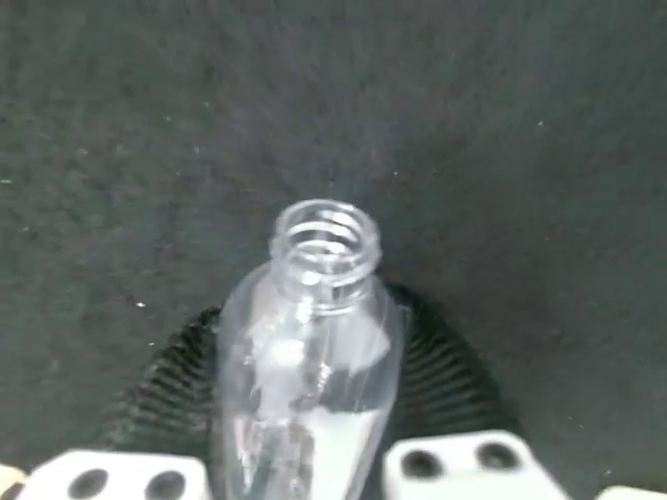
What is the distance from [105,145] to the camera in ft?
0.416

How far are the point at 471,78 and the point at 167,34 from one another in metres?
0.077

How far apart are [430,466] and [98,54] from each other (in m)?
0.118

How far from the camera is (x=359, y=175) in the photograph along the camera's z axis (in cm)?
13.3

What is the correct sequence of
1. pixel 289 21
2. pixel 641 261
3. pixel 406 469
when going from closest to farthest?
pixel 406 469 < pixel 289 21 < pixel 641 261

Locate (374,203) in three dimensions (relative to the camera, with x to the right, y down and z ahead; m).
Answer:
(0.014, -0.012, 0.136)

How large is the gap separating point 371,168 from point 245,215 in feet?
0.126

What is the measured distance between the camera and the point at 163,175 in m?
0.131

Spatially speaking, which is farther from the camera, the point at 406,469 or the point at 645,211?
the point at 645,211

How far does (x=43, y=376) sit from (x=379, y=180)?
12.7 centimetres

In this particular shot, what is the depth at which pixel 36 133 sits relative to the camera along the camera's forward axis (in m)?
0.125

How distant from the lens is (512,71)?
123 mm

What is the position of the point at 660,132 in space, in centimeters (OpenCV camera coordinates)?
(9.2, -3.1, 13.1)

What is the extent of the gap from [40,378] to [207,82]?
0.371ft

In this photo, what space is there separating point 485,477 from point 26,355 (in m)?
0.145

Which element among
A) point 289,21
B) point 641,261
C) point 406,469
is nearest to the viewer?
point 406,469

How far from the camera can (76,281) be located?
0.470 feet

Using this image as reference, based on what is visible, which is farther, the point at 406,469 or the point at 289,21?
the point at 289,21

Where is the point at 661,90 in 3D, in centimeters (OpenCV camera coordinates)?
(8.9, -4.2, 12.6)

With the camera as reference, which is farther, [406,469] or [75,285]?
[75,285]

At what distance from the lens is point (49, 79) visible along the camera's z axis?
0.120m

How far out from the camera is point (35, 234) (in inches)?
5.37

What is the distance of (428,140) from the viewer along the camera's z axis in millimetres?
129
